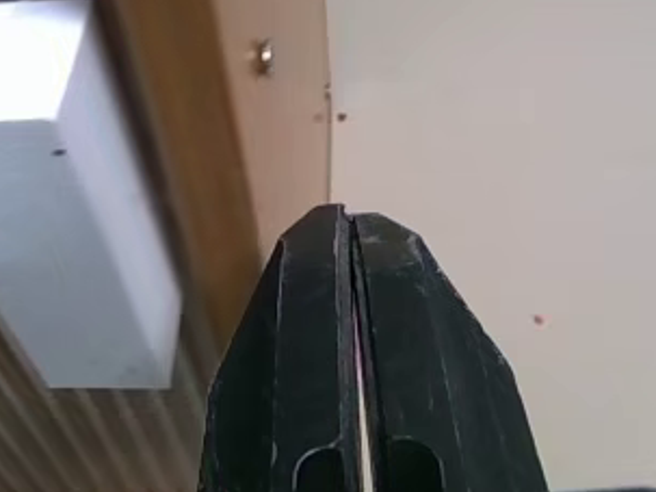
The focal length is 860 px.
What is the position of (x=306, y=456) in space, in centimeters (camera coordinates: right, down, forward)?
(-0.2, 1.7, 7.1)

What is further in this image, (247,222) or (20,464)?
(20,464)

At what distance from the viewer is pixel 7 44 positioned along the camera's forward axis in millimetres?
74

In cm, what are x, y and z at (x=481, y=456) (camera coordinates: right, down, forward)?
(1.2, 1.7, 7.2)

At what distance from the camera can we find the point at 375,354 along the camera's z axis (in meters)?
0.080

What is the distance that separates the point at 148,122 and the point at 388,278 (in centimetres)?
2.9

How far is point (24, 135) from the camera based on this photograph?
7.2cm

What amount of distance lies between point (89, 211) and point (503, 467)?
44mm

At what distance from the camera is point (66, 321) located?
9.6 centimetres

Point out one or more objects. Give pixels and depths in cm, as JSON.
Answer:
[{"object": "white handle", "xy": [35, 189], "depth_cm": 7.7}]

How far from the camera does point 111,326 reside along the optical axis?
0.097 meters

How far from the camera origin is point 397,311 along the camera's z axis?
84 millimetres

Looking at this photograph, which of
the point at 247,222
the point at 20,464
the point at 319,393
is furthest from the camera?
the point at 20,464

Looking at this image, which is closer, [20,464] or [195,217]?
[195,217]

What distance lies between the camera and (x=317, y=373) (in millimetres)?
78

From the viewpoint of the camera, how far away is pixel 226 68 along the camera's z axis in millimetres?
85

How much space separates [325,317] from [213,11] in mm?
31
